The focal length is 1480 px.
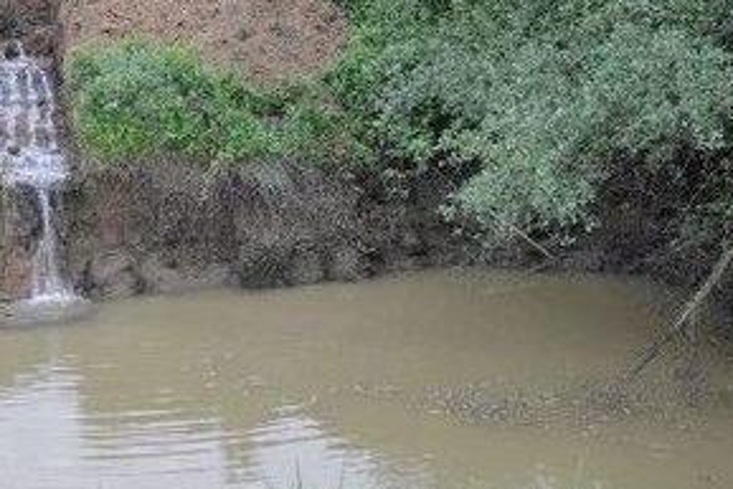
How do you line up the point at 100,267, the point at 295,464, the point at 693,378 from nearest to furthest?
1. the point at 295,464
2. the point at 693,378
3. the point at 100,267

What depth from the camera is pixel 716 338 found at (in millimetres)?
12655

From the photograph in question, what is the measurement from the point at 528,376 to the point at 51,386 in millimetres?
3742

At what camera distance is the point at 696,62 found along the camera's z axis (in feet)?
32.8

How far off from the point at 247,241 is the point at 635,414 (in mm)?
5125

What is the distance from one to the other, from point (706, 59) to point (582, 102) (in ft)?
3.23

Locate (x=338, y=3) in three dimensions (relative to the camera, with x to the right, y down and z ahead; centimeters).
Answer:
(-33, -282, 1740)

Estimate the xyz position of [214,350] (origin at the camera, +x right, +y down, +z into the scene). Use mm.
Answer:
(-1291, 905, 12479)

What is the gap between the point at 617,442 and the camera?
1018cm

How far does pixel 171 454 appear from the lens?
32.1ft

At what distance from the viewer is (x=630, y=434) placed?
33.9 ft

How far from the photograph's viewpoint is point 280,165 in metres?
15.0

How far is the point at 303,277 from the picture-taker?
48.1ft

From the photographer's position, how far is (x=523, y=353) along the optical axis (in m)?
12.3

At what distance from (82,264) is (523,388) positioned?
5112 millimetres

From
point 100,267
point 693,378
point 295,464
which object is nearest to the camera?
point 295,464

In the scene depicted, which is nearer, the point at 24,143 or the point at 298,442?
the point at 298,442

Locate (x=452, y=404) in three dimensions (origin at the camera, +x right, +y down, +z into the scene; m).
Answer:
(0.63, 1.18, 11.00)

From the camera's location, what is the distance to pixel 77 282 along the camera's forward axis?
1433 cm

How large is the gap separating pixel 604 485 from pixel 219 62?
318 inches

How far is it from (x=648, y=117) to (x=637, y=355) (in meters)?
2.81

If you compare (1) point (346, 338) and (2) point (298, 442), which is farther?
(1) point (346, 338)
